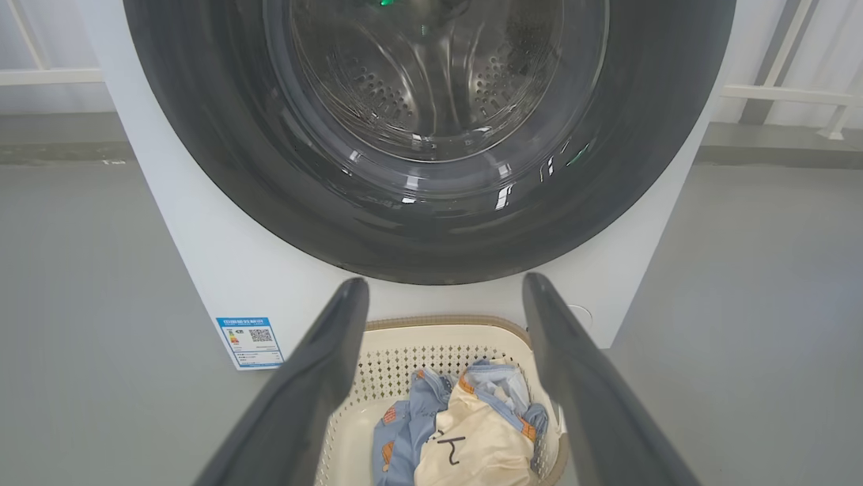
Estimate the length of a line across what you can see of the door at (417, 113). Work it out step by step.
Physical span ≈ 45.2 cm
Endpoints: (164, 113), (698, 113)
Span in pixels = 698 − 164 = 534 px
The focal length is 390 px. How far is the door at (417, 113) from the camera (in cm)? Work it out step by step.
Depth = focal length × physical span ÷ span in pixels = 390 × 45.2 ÷ 534 = 33.0 cm
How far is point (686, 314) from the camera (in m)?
0.696
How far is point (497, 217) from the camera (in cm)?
42.0
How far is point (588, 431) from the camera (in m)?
0.069
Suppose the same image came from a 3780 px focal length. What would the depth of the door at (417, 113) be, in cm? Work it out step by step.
Depth = focal length × physical span ÷ span in pixels = 3780 × 45.2 ÷ 534 = 320.0 cm
